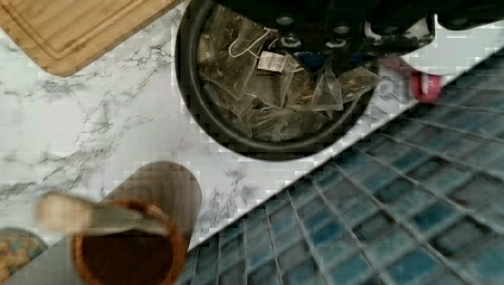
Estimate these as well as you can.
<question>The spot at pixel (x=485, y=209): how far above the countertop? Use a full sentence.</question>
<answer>The spot at pixel (x=485, y=209) is 21.3 centimetres above the countertop.</answer>
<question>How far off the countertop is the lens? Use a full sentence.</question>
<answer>The camera is 42.2 centimetres above the countertop.</answer>
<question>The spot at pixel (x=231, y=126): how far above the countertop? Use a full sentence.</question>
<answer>Relative to the countertop, the height of the spot at pixel (x=231, y=126) is 13.8 centimetres.</answer>
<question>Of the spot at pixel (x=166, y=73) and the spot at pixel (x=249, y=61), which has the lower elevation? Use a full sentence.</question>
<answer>The one that's lower is the spot at pixel (x=166, y=73).</answer>
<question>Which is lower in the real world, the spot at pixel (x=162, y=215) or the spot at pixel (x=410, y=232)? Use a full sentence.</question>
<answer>The one that's lower is the spot at pixel (x=162, y=215).</answer>
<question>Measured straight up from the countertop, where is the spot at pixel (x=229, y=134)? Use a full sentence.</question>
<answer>The spot at pixel (x=229, y=134) is 14.1 centimetres above the countertop.</answer>
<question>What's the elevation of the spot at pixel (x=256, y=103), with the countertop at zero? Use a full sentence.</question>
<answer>Relative to the countertop, the height of the spot at pixel (x=256, y=103) is 14.1 centimetres.</answer>
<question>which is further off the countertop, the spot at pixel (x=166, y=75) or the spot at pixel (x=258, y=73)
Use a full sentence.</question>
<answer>The one that's higher is the spot at pixel (x=258, y=73).</answer>
